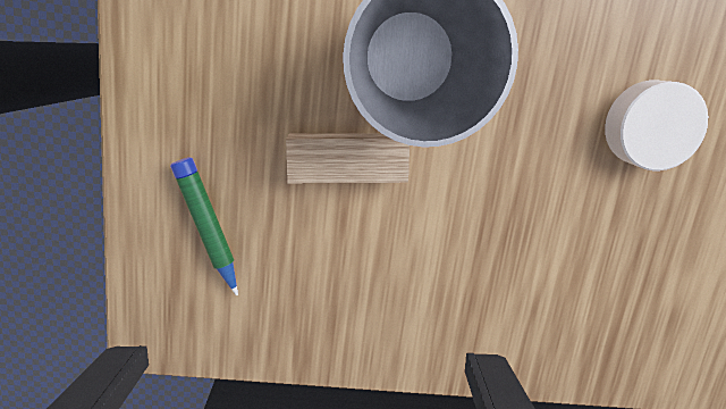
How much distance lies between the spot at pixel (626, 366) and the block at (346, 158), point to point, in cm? 28.1
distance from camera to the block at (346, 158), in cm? 32.4
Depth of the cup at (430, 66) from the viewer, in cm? 32.6
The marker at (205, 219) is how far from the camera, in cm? 33.8
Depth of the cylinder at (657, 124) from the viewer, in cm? 32.5
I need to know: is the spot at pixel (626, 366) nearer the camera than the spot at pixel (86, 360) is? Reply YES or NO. YES
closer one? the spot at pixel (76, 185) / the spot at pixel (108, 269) spot at pixel (108, 269)
